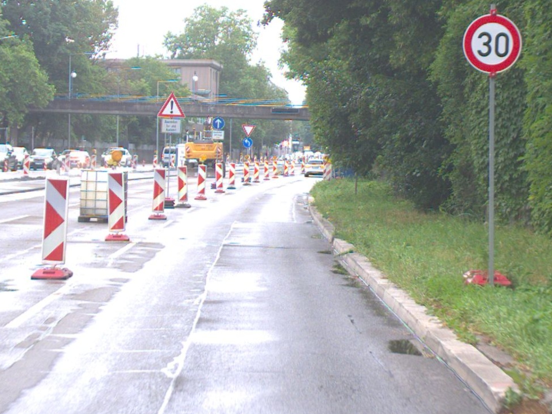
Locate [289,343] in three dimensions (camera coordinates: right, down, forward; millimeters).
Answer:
(113, 1124, 16325)

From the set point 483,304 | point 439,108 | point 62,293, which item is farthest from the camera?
point 439,108

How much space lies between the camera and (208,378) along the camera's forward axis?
45.3 feet

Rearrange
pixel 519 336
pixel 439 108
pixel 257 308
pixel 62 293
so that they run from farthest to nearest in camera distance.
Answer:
pixel 439 108, pixel 62 293, pixel 257 308, pixel 519 336

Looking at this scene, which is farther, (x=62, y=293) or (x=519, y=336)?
(x=62, y=293)

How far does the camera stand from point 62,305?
19.9m

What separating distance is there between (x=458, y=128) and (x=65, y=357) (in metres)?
28.3

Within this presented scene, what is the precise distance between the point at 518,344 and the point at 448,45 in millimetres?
25208

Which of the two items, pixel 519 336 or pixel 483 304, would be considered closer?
pixel 519 336

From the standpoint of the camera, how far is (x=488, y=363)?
14.1 metres

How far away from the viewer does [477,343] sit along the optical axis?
50.4 feet

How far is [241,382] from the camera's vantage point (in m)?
13.5

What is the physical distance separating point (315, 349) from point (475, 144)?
2127 centimetres

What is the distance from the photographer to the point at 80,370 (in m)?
14.4

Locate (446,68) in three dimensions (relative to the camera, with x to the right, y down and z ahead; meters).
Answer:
(3.20, -2.58, 36.85)

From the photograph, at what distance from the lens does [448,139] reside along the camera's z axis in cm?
4370

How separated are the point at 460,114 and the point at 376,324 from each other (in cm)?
2459

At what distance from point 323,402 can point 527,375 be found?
1312 mm

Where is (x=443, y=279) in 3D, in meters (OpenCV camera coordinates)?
(1.81, 0.78, 21.36)

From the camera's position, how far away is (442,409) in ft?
40.0

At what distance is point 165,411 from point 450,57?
95.9 feet

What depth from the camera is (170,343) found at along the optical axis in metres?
16.2

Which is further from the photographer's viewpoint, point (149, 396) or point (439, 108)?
point (439, 108)
